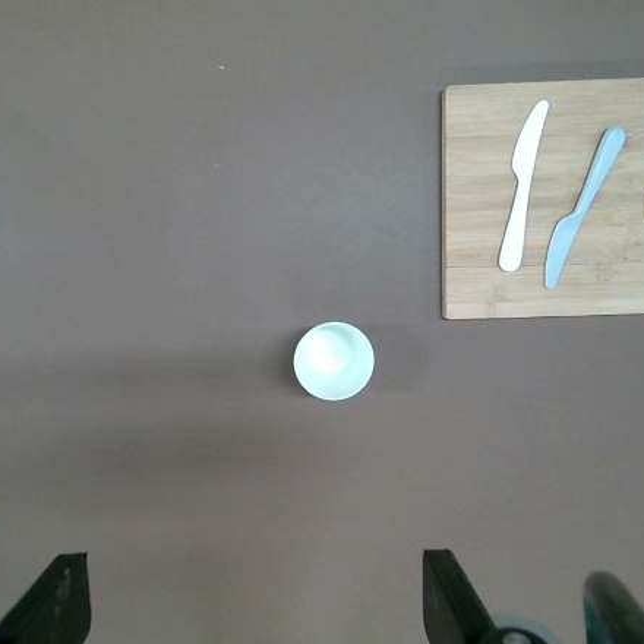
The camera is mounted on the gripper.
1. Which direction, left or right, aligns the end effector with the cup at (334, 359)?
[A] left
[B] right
[B]
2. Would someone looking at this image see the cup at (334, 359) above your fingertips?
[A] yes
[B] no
[A]
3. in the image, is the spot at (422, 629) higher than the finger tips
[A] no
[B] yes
[A]
